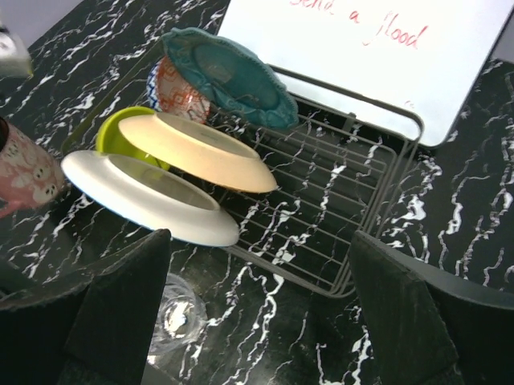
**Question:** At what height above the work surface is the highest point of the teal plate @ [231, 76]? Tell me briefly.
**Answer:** Its top is 19.9 centimetres up.

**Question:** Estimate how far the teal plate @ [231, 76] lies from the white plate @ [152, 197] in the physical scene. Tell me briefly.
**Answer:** About 23.6 centimetres, straight-line.

